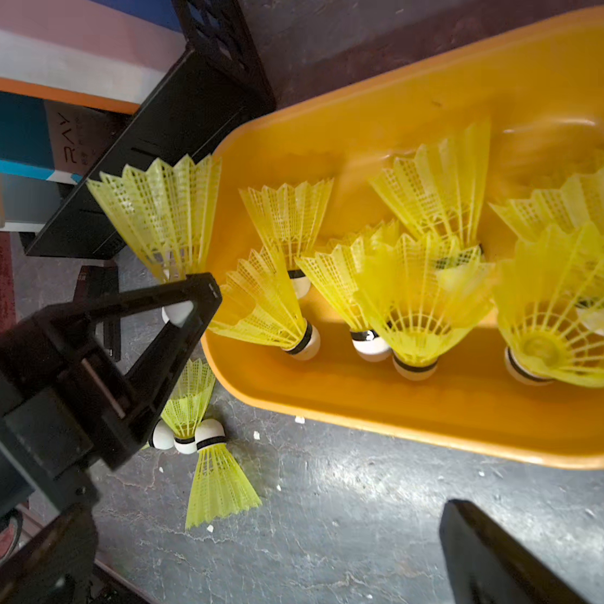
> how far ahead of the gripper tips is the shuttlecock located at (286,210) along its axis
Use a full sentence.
The forward offset of the shuttlecock located at (286,210) from the gripper's fingertips along the gripper's axis is 16.8 cm.
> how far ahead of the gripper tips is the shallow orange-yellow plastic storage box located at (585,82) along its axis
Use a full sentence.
The forward offset of the shallow orange-yellow plastic storage box located at (585,82) from the gripper's fingertips along the gripper's axis is 12.1 cm.
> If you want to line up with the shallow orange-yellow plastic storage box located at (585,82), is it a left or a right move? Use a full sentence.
With the gripper as reference, the shallow orange-yellow plastic storage box located at (585,82) sits to the right.
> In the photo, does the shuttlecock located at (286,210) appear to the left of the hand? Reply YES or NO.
NO.
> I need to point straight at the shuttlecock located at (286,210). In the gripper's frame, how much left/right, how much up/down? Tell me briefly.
Move 1.0 cm right and 4.2 cm up.
